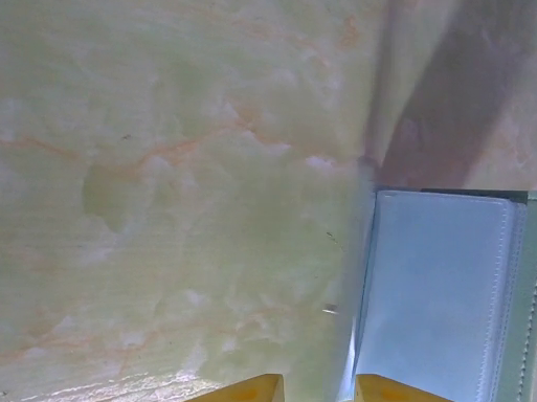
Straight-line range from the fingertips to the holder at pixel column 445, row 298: 83 millimetres.
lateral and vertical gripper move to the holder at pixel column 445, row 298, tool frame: Right by 49 millimetres, then down by 26 millimetres.
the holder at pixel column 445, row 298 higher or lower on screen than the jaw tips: Higher.
